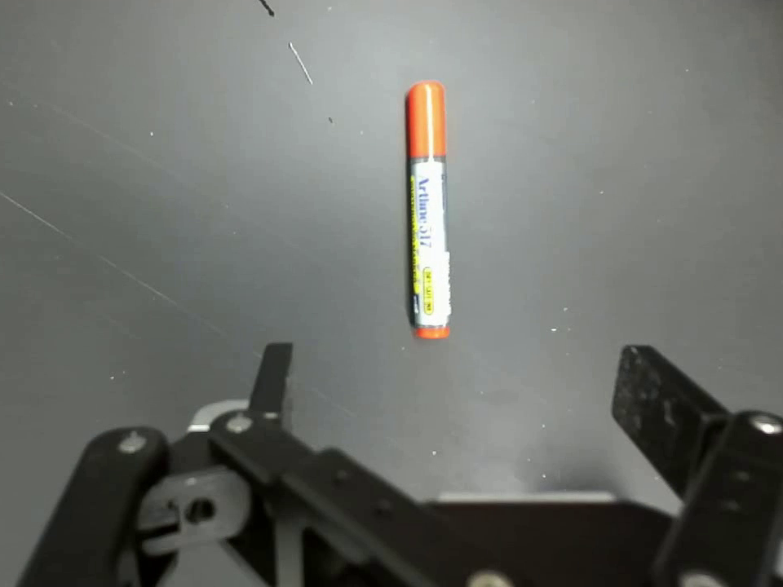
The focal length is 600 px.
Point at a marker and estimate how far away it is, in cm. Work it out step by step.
Position in the image: (426, 100)
Edge pixels: (425, 82), (432, 338)
Apparent span = sqrt((432 - 425)^2 + (338 - 82)^2) = 256 px
Physical span: about 13.1 cm
Distance from the camera = focal length * physical span / apparent span = 600 * 13.1 / 256 = 30.7 cm
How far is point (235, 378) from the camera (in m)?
0.330
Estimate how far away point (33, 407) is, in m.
0.328
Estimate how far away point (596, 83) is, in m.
0.314
